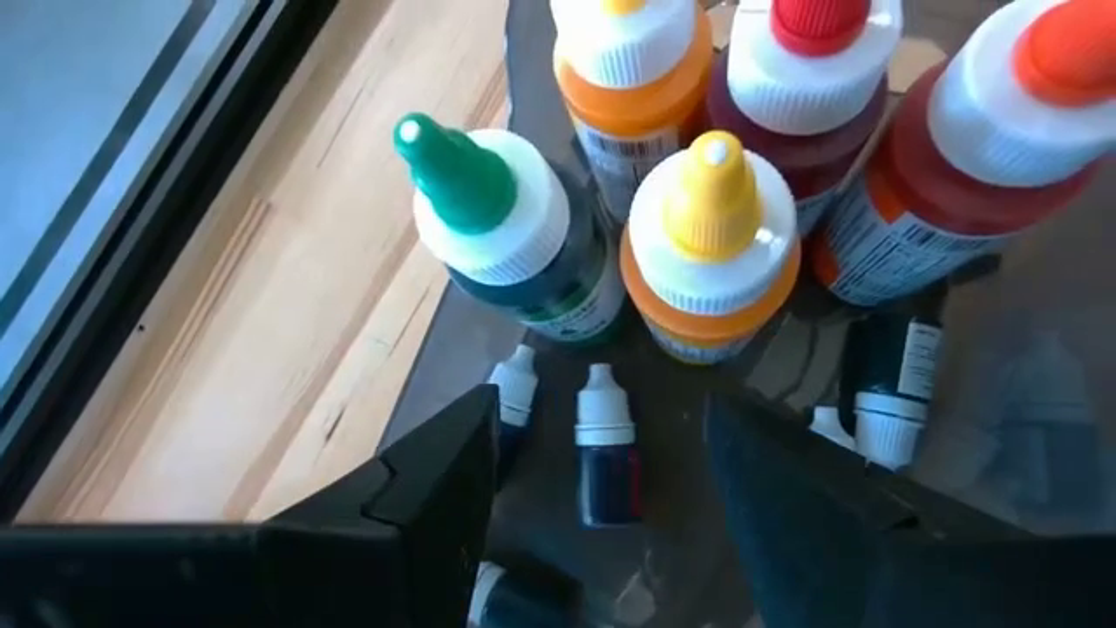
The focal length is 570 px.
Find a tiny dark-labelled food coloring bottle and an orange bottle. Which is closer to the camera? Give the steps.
Tiny dark-labelled food coloring bottle: at (611, 508), depth: about 16.6 cm
Orange bottle: at (633, 44), depth: about 10.5 cm
Comparison: 10.5 < 16.6
Closer to the camera: orange bottle
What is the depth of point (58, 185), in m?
0.268
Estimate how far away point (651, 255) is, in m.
0.093
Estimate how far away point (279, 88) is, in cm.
24.2
